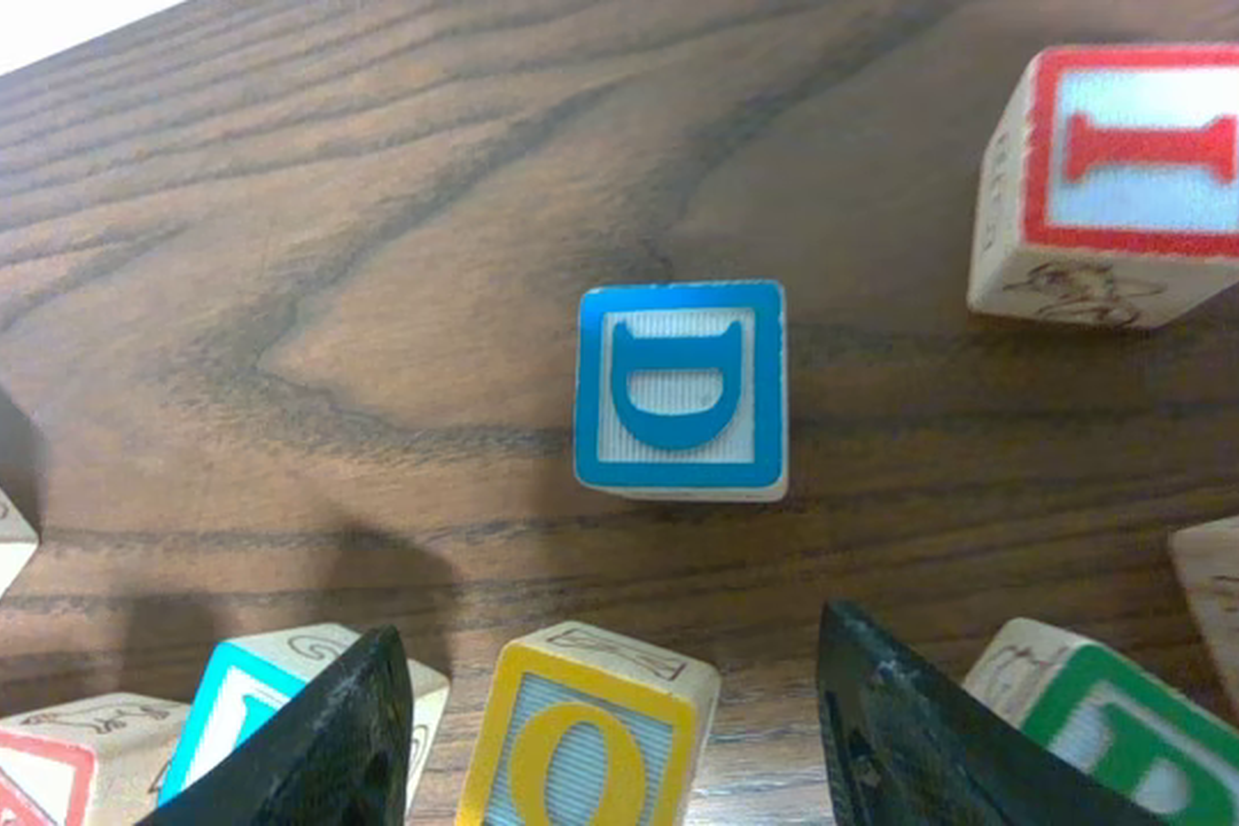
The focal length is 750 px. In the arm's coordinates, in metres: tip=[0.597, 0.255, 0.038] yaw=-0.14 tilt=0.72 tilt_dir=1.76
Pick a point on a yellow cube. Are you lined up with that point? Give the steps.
Yellow cube: at (602, 703)
Where the gripper would land, going straight down: (607, 676)
Gap right in the picture ≈ -0.001 m
Gap up in the picture ≈ -0.003 m
Picture right, in the arm's axes = (cos(yaw), sin(yaw)) = (cos(-0.14), sin(-0.14)) = (0.990, -0.140)
Picture up, in the arm's axes = (-sin(yaw), cos(yaw)) = (0.140, 0.990)
Move = gap right × picture right + gap up × picture up = -0.001 × (0.990, -0.140) + (-0.003) × (0.140, 0.990) = (-0.001, -0.003) m
Goal = tip + move = (0.597, 0.255) + (-0.001, -0.003) = (0.596, 0.252) m
Distance to move = √((-0.001)² + (-0.003)²) = 0.003 m
Lined up (within 0.02 m)? 0.003 < 0.02, so yes
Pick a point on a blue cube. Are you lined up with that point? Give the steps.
Blue cube: at (682, 343)
Where the gripper would land, going straight down: (607, 676)
Gap right in the picture ≈ 0.012 m
Gap up in the picture ≈ 0.047 m
Picture right, in the arm's axes = (cos(yaw), sin(yaw)) = (cos(-0.14), sin(-0.14)) = (0.990, -0.140)
Picture up, in the arm's axes = (-sin(yaw), cos(yaw)) = (0.140, 0.990)
Move = gap right × picture right + gap up × picture up = 0.012 × (0.990, -0.140) + 0.047 × (0.140, 0.990) = (0.018, 0.045) m
Goal = tip + move = (0.597, 0.255) + (0.018, 0.045) = (0.615, 0.300) m
Distance to move = √(0.018² + 0.045²) = 0.048 m
Lined up (within 0.02 m)? 0.048 ≥ 0.02, so no
